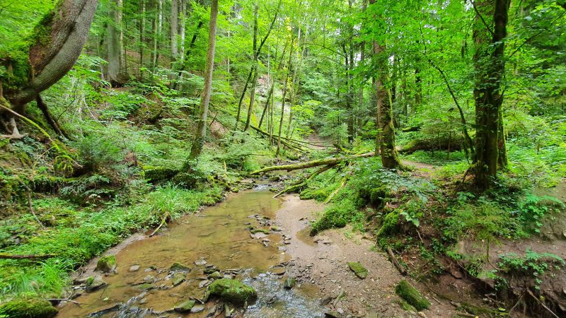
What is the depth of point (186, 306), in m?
3.57
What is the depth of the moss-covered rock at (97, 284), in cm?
399.4
